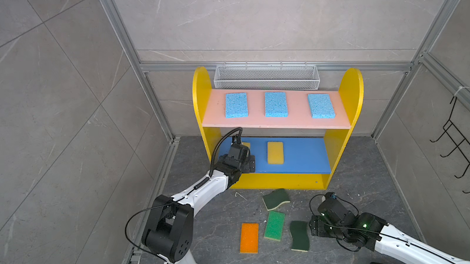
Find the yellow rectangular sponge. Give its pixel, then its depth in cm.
(275, 151), 94.9 cm
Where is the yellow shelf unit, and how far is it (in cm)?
(296, 141), 99.0 cm
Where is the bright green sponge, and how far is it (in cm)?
(273, 229), 87.1 cm
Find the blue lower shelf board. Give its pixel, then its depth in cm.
(301, 155), 94.7 cm
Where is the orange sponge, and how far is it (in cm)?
(249, 233), 86.2 cm
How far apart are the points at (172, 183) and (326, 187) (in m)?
0.736
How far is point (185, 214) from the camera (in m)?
0.459
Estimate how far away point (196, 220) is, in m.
0.915
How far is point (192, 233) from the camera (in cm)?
50.4
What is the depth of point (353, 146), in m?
1.190
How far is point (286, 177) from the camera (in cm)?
103.5
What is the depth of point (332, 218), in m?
0.606
